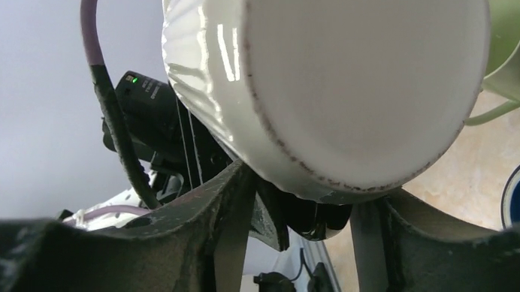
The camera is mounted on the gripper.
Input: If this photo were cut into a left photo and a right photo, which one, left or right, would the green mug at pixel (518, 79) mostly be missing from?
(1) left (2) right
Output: 1
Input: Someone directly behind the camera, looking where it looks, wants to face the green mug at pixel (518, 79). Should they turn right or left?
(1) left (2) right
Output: 2
